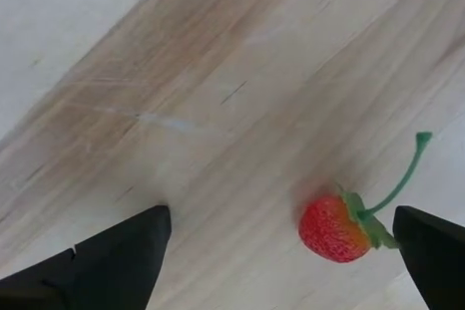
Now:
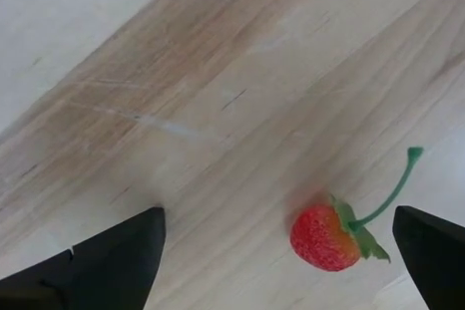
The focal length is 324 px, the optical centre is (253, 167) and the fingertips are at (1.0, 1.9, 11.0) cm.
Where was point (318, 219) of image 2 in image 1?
[326, 210]
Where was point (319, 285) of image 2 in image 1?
[330, 277]
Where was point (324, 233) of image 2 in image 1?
[333, 224]
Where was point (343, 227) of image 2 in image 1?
[352, 217]
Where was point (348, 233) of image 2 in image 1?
[357, 223]
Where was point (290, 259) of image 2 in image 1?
[300, 251]
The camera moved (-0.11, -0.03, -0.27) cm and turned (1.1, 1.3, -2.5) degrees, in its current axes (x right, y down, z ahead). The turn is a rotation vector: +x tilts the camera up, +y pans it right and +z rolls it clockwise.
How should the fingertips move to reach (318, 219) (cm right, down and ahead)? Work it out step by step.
In image 1: (326, 210)
Lens distortion: small
Corrected for the turn = (326, 210) rotated by (-1.1, -1.3, 2.5) degrees = (316, 219)
Disparity in x = 316 − 318 = -2 px, too small to triangulate
Depth by eye ≈ 11.0 cm
Right of the camera = (x − centre x) × depth / focal length = (318 − 253) × 11.0 / 324 = 2.2 cm
Down from the camera = (y − centre y) × depth / focal length = (219 − 167) × 11.0 / 324 = 1.8 cm
From the fingertips = (right, down, depth) − fingertips = (2.2, 1.8, 11.0) − (1.0, 1.9, 11.0) = (1.2, -0.1, 0.0) cm
If I closed now, would that point be between the fingertips? yes
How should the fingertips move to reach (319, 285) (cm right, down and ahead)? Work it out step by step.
In image 1: (330, 277)
Lens distortion: small
Corrected for the turn = (330, 277) rotated by (-1.1, -1.3, 2.5) degrees = (318, 287)
Disparity in y = 287 − 285 = 2 px, too small to triangulate
Depth by eye ≈ 13.0 cm
Right of the camera = (x − centre x) × depth / focal length = (319 − 253) × 13.0 / 324 = 2.6 cm
Down from the camera = (y − centre y) × depth / focal length = (285 − 167) × 13.0 / 324 = 4.7 cm
From the fingertips = (right, down, depth) − fingertips = (2.6, 4.7, 13.0) − (1.0, 1.9, 11.0) = (1.6, 2.8, 2.0) cm
If I closed now, would that point be between the fingertips? no
